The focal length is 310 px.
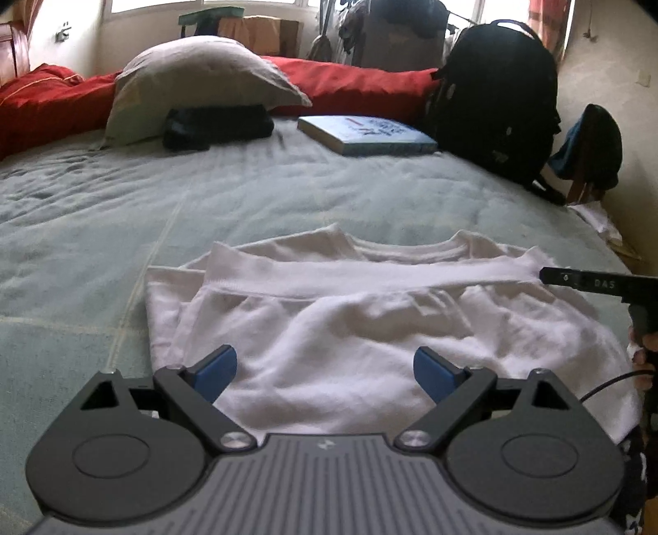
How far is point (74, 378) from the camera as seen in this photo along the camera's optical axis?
0.451 ft

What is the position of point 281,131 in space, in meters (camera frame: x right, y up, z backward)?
(-0.092, 0.295, -0.568)

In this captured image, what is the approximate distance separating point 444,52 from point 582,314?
2077mm

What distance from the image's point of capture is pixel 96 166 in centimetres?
37.9

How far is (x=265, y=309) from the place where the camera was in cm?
19.2

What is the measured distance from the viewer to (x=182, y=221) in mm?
283

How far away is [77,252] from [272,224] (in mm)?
203

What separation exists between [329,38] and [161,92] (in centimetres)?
165.0

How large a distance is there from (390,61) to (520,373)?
1.938m

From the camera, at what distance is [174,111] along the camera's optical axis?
46.6 centimetres

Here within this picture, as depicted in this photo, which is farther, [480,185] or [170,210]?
[480,185]

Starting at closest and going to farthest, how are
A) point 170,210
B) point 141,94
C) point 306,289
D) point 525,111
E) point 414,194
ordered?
point 306,289 < point 170,210 < point 414,194 < point 141,94 < point 525,111

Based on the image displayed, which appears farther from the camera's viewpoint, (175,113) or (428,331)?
(175,113)

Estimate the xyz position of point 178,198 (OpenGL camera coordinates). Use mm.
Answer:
(-172, 92, -320)

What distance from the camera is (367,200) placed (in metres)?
0.372

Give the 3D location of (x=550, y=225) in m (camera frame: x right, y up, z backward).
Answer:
(0.433, 0.100, -0.469)

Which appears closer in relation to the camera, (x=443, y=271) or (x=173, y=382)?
(x=173, y=382)

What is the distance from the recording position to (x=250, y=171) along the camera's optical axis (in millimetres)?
401

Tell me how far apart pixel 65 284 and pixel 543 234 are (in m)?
0.637

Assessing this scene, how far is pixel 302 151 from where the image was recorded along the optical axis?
490 millimetres

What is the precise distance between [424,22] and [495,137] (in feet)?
4.519

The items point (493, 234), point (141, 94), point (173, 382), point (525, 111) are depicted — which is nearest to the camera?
point (173, 382)

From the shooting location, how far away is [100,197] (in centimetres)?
30.4
